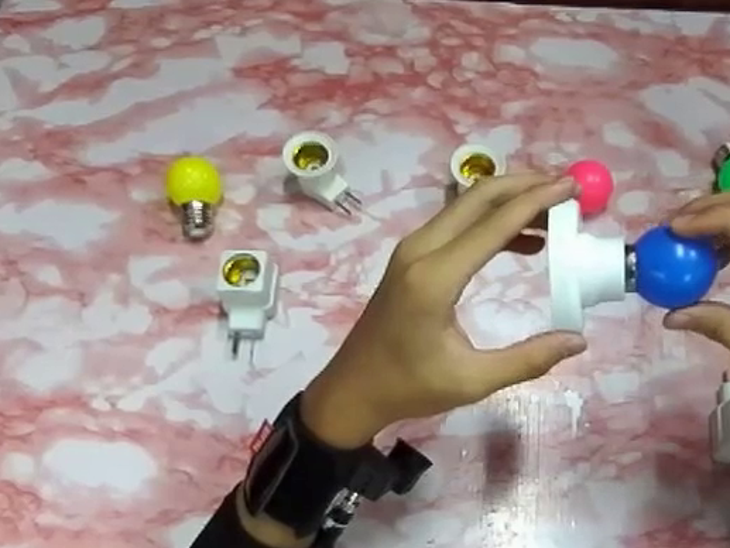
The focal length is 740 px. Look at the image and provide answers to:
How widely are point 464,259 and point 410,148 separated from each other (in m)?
0.34

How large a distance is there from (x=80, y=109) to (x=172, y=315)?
0.24 m

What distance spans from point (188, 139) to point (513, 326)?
13.47 inches

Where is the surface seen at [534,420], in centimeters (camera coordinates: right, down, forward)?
(13.1, 11.2, 55.6)

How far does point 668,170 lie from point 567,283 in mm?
362

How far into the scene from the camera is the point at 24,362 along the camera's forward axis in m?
0.62

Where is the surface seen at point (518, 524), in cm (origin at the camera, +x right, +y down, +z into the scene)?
(11.2, 18.2, 52.2)

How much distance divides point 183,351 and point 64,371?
92mm

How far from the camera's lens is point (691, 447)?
0.54m

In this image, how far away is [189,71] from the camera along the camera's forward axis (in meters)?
0.75

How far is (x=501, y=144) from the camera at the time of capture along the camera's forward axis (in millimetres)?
678

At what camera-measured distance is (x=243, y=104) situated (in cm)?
72.6

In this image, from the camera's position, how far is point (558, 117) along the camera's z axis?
0.69m

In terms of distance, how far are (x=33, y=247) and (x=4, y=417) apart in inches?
5.92

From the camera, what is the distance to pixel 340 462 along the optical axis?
385mm

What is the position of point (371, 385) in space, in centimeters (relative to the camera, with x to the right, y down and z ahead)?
(0.4, 5.6, 37.5)

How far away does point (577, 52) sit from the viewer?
72.0 cm

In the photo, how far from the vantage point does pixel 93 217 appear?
26.83 inches
